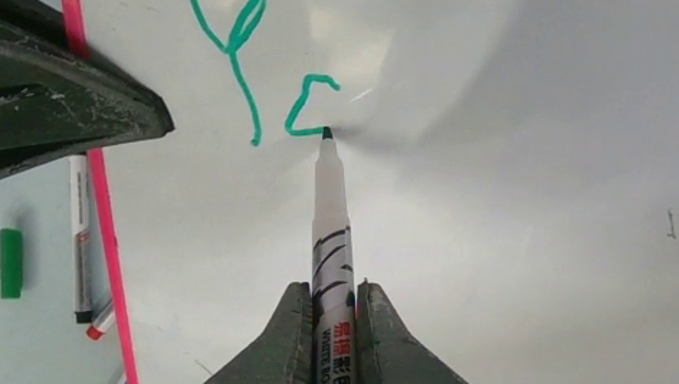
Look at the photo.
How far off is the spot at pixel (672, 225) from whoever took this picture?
It's roughly 18.2 centimeters from the lens.

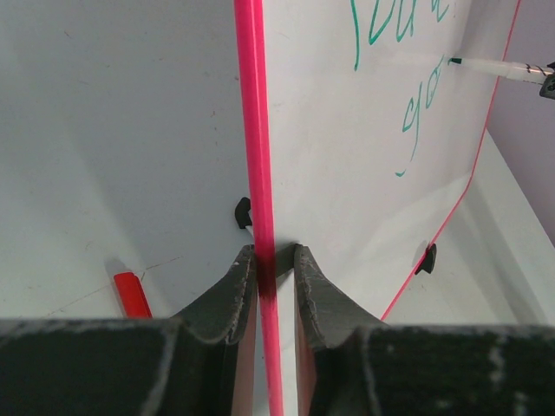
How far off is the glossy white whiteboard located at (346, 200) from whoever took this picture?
It's roughly 17.3 centimeters from the lens.

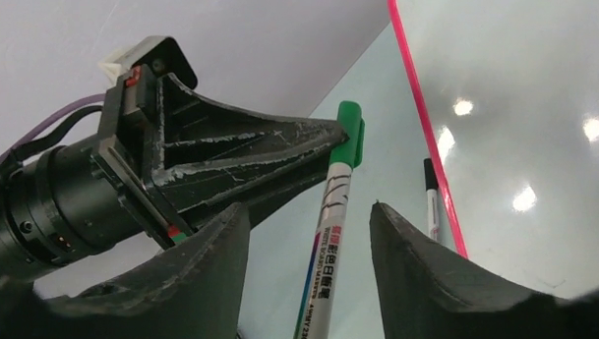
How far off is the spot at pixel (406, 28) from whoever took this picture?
It's roughly 26.7 centimeters from the lens.

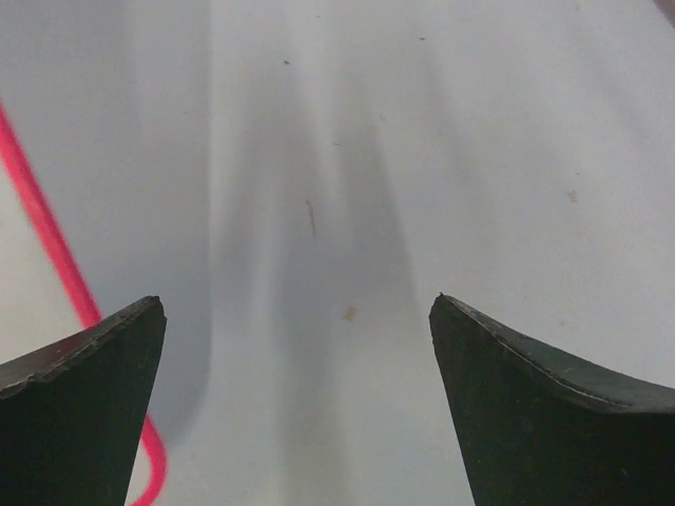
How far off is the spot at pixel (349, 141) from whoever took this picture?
It's roughly 27.1 centimeters from the lens.

